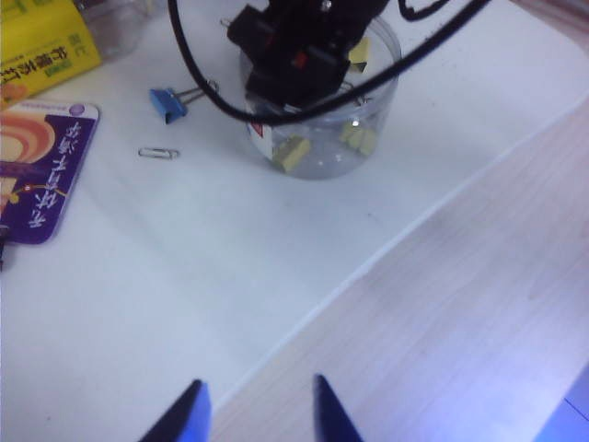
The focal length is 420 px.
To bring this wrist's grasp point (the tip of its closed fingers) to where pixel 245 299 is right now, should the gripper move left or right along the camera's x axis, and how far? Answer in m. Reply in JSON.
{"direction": "left", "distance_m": 0.025}

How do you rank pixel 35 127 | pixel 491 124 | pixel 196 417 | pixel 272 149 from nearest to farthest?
1. pixel 196 417
2. pixel 272 149
3. pixel 35 127
4. pixel 491 124

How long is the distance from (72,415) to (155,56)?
10.13 inches

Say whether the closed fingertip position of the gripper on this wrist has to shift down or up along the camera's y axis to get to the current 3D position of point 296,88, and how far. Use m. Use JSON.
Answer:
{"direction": "up", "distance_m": 0.105}

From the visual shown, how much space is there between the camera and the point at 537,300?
1.058 feet

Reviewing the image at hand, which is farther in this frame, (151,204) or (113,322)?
(151,204)

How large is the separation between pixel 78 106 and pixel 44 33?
51 millimetres

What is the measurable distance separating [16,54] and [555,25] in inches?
20.07

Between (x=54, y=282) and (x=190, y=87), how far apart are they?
16.7cm

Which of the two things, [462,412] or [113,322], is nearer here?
[113,322]

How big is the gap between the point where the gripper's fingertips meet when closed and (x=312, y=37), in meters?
0.162

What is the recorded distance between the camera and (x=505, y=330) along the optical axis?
31.1 centimetres

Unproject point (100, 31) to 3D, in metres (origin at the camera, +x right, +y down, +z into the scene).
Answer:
(-0.159, -0.150, 0.331)

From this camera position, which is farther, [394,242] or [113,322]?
[394,242]

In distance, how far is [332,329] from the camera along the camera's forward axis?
305 mm

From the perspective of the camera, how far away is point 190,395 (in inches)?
3.42

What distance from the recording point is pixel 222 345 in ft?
0.786

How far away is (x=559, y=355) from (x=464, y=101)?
0.662 feet

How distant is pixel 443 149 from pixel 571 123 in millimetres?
184

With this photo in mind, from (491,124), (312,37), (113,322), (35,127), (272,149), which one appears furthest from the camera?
(491,124)

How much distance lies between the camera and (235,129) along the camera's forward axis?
12.00 inches

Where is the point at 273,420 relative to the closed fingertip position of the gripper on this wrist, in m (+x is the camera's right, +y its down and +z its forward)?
(-0.010, 0.093, 0.183)

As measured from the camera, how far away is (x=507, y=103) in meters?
0.328

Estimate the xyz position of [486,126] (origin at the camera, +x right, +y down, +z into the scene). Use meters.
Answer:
(0.139, -0.072, 0.318)

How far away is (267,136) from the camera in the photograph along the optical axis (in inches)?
10.21

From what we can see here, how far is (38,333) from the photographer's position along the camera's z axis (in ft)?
0.777

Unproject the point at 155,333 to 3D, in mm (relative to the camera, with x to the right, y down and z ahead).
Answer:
(-84, 64, 240)
